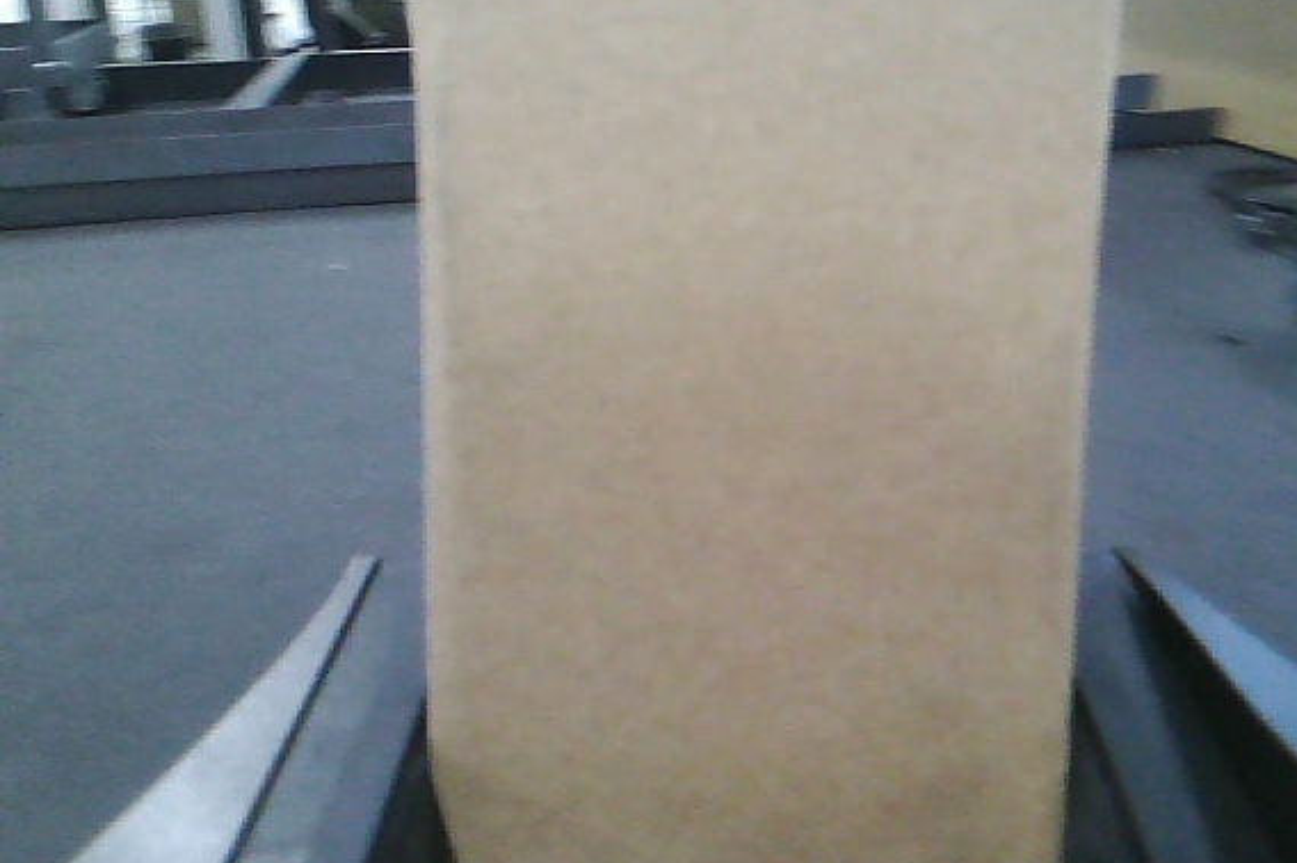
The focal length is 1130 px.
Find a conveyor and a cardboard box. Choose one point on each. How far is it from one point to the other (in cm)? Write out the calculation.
Conveyor: pixel (204, 382), depth ≈ 77.5 cm
Cardboard box: pixel (754, 339), depth ≈ 8.4 cm
Offset in the image plane ≈ 36.2 cm
Depth offset = 77.5 − 8.4 = 69.1 cm
Total distance = √(offset in the image plane² + depth offset²) = √(36.2² + 69.1²) = 78.0 cm
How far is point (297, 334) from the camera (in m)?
0.849
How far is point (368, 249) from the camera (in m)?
1.023
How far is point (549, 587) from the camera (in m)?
0.087
